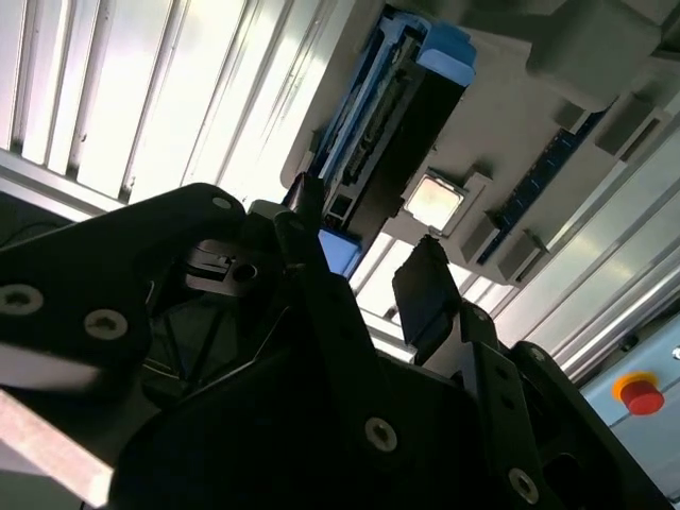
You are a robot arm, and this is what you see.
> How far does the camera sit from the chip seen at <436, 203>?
~29.9 centimetres
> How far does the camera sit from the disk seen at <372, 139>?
~14.1 centimetres
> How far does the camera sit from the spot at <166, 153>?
~30.7 centimetres
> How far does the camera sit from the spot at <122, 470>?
~5.2 centimetres
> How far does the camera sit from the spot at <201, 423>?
~6.2 centimetres
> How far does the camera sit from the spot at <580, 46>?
~13.1 centimetres
